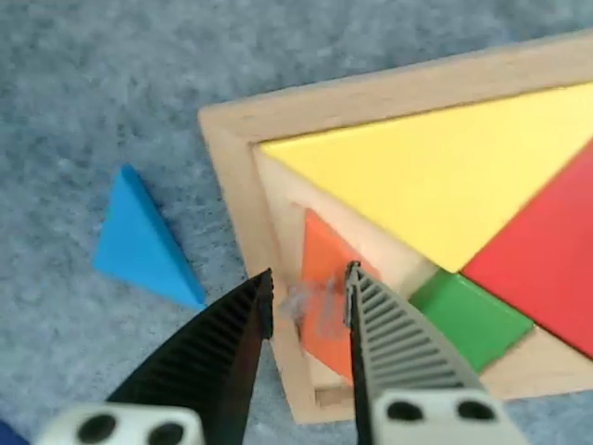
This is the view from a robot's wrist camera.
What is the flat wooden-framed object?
A tangram puzzle tray

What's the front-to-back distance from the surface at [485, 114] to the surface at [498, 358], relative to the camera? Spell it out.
four centimetres

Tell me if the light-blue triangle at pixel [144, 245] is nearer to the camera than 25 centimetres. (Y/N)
Y

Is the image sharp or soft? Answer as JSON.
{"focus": "soft"}

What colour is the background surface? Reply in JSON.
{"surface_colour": "blue-grey"}

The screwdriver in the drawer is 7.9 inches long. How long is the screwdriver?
7.9 inches

